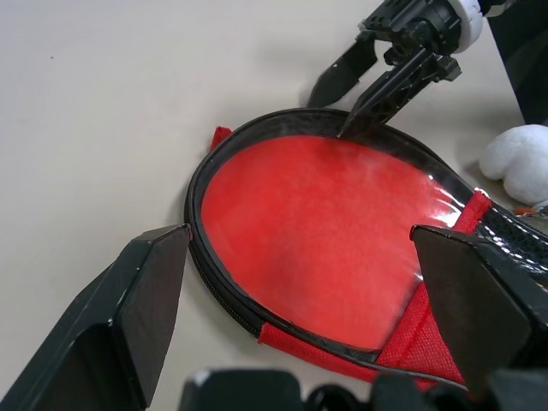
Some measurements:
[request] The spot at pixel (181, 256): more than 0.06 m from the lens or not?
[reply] Yep
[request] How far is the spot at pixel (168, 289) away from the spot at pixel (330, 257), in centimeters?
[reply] Approximately 13.8 cm
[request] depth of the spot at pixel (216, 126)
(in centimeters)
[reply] Approximately 26.5 cm
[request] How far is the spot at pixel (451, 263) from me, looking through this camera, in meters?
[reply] Approximately 0.081 m
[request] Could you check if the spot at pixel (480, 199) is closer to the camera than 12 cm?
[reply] Nope
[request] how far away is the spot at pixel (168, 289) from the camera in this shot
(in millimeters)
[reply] Approximately 82 mm
